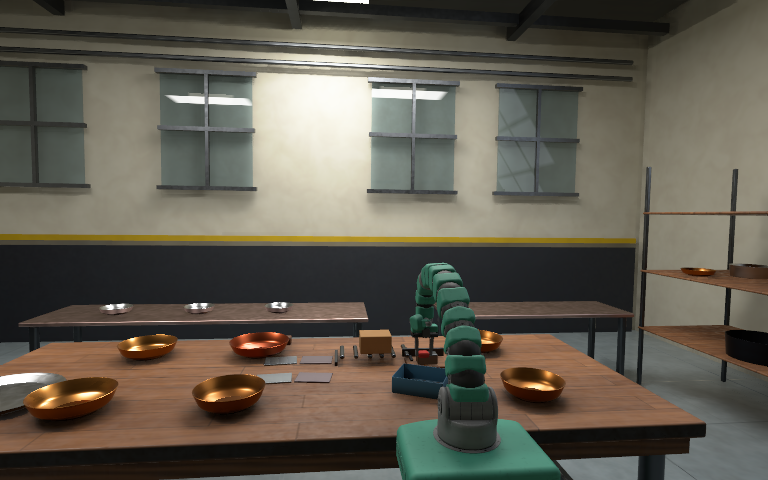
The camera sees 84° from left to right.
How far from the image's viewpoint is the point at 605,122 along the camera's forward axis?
5.982 meters

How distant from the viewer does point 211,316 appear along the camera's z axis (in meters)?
3.719

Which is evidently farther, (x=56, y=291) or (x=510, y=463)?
(x=56, y=291)

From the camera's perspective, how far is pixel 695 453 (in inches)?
116.54

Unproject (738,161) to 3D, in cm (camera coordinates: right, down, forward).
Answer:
(380.4, -84.2, 461.5)

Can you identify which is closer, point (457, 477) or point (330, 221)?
point (457, 477)

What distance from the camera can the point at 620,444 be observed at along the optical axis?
156.8cm

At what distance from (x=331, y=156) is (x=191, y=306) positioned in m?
2.630

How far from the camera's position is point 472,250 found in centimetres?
581.8

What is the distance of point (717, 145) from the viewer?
4.872 metres

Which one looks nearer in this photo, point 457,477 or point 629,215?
point 457,477

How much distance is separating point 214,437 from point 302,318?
2.249 m

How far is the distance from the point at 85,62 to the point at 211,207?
89.70 inches

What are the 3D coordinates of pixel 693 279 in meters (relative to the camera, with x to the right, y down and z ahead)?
(2.530, 0.323, 3.514)

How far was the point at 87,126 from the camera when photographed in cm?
529.2

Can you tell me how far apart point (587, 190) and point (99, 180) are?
6415mm

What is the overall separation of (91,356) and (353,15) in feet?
14.944

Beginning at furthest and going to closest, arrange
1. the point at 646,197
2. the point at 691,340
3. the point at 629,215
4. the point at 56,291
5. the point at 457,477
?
the point at 629,215 → the point at 56,291 → the point at 646,197 → the point at 691,340 → the point at 457,477

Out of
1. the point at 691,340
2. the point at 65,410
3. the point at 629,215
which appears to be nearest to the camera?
the point at 65,410

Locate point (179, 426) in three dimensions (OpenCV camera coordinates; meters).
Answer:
(-0.720, 0.656, 1.513)

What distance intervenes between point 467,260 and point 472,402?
4.745 meters

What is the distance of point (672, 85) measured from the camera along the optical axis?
553.7cm

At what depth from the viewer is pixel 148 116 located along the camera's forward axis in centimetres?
535.8
